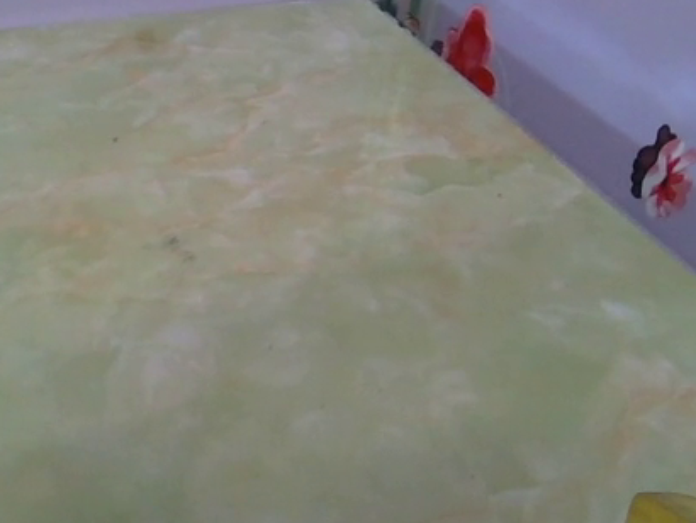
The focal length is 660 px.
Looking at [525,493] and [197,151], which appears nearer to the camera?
[525,493]

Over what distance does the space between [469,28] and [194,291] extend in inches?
13.16

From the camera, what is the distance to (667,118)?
35.2cm

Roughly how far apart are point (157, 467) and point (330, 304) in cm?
8.4

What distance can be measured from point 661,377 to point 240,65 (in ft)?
0.85

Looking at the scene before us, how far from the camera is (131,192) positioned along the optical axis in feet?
0.88

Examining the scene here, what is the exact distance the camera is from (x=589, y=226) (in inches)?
11.32

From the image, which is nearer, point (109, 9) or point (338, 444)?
point (338, 444)

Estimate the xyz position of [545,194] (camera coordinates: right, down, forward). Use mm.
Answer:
(86, -29, 302)

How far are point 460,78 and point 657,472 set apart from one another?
0.24 metres

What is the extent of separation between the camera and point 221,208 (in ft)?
0.88

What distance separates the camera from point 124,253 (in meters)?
0.24

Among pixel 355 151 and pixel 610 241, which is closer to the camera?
pixel 610 241

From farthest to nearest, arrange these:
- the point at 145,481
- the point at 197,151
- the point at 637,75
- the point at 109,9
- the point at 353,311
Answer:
1. the point at 109,9
2. the point at 637,75
3. the point at 197,151
4. the point at 353,311
5. the point at 145,481

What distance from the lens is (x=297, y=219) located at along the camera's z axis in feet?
0.88

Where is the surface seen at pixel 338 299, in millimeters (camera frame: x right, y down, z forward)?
(-4, 14, 236)

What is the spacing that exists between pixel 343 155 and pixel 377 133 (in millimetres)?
28

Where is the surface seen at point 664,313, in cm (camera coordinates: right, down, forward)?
(11.5, 1.9, 25.2)

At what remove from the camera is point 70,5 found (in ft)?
1.36

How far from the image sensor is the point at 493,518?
0.593ft

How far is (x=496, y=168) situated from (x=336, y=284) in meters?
0.11

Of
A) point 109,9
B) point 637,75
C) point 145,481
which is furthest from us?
point 109,9

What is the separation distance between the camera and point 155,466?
0.18 meters
